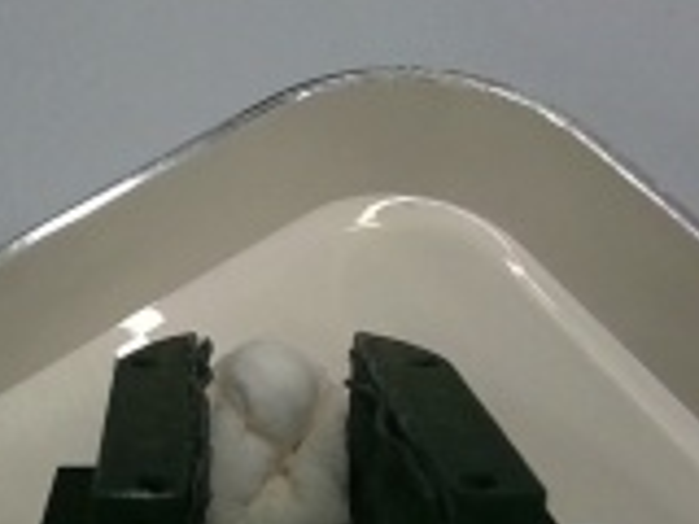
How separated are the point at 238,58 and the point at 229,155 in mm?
38

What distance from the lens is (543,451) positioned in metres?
0.121

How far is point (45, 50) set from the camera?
15.9cm

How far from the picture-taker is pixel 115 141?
0.148 meters

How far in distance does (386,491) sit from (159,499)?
0.073 feet

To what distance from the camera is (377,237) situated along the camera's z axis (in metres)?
0.138

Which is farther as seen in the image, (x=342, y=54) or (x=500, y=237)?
(x=342, y=54)

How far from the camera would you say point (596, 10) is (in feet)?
0.549

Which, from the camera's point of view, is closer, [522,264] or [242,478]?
[242,478]

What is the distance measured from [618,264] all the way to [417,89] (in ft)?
0.112

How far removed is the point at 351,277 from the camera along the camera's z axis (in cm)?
13.4

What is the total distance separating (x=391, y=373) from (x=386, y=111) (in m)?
0.054

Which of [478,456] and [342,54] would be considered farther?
[342,54]

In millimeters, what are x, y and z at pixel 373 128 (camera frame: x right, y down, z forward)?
(3, -18, 135)

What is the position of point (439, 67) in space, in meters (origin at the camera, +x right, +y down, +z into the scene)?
(0.013, -0.031, 0.159)

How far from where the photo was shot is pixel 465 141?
0.134 m

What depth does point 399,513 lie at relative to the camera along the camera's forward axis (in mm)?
80

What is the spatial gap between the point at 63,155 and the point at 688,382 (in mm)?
95

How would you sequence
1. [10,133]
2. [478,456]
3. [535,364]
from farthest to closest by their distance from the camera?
[10,133] > [535,364] > [478,456]

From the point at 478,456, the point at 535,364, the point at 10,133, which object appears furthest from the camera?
the point at 10,133

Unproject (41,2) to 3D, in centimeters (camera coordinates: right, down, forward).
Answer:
(-5.4, -4.6, 16.5)

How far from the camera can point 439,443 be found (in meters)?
0.077

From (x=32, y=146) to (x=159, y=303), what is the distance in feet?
0.126
